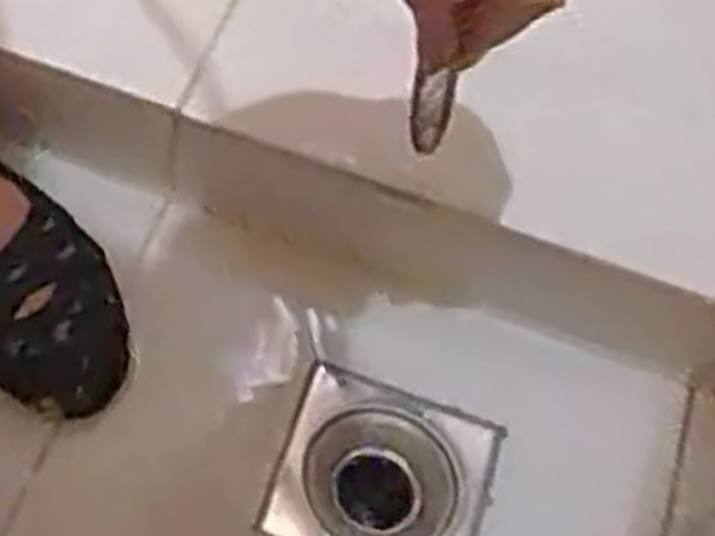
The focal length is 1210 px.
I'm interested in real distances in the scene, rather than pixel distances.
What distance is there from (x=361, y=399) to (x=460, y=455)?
0.057m

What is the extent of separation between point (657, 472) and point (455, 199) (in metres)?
0.174

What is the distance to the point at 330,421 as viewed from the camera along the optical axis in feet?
2.172

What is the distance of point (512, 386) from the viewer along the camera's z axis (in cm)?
68.5

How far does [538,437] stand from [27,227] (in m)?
0.289

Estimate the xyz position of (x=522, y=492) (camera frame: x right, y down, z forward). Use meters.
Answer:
(0.080, 0.112, 0.659)

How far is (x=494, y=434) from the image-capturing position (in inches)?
26.28

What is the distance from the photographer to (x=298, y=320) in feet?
2.216

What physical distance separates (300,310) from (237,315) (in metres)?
0.035

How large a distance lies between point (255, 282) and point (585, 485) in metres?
0.196

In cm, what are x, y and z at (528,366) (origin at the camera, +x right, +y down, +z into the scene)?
(8.8, 5.1, 69.1)

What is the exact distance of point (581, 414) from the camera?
0.685 meters

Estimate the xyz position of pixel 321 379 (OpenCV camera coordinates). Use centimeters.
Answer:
(-2.1, 6.0, 67.0)

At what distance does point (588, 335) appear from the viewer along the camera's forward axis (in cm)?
62.7

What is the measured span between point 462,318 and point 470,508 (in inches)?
4.04

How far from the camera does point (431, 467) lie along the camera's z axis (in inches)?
25.95

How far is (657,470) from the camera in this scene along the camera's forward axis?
0.680 m

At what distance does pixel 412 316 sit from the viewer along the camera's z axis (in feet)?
2.262
